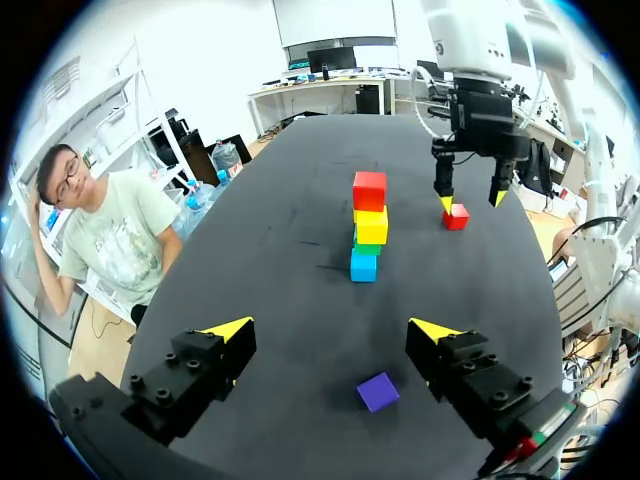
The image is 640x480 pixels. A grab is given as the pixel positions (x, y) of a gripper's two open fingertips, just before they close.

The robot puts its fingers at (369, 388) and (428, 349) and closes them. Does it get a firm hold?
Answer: No

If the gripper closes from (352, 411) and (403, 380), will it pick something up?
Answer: Yes

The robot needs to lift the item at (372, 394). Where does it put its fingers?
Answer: [[353, 404], [398, 379]]

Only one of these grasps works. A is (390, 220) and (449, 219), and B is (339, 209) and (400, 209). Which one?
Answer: B

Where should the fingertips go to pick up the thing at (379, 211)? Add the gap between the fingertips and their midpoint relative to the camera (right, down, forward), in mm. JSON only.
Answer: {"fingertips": [[343, 209], [396, 210]], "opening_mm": 55, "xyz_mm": [42, -36, 214]}

